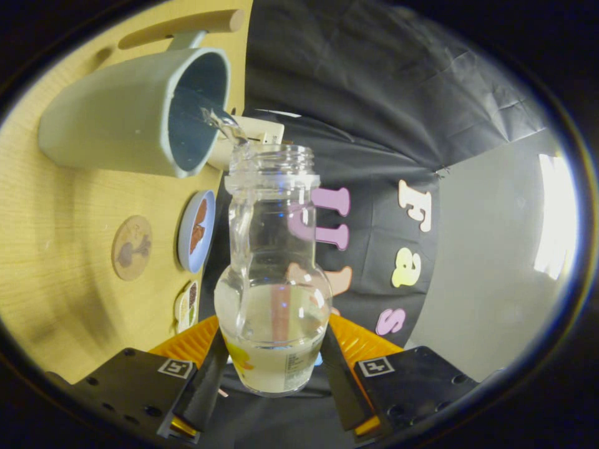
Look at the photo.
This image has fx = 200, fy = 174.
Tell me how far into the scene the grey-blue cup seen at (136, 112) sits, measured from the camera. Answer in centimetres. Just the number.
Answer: 5.0
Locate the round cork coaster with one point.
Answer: (131, 248)
